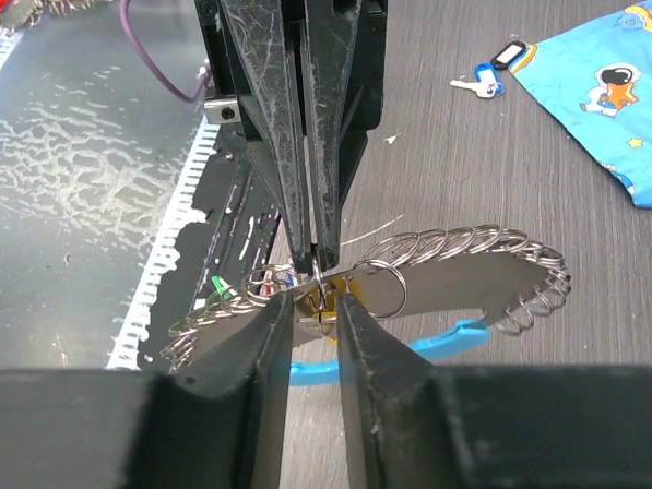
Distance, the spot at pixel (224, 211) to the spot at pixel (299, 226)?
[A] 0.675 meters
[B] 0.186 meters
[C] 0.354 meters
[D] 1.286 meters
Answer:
C
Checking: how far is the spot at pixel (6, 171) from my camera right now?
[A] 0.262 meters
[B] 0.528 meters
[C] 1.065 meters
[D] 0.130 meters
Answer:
B
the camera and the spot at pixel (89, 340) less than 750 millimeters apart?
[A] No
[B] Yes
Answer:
B
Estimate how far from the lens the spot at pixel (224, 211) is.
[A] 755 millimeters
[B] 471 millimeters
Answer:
B
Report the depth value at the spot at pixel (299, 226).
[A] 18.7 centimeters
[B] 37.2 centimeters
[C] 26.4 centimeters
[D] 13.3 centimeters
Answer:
D
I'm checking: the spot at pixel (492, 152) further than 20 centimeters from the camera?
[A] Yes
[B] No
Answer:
A
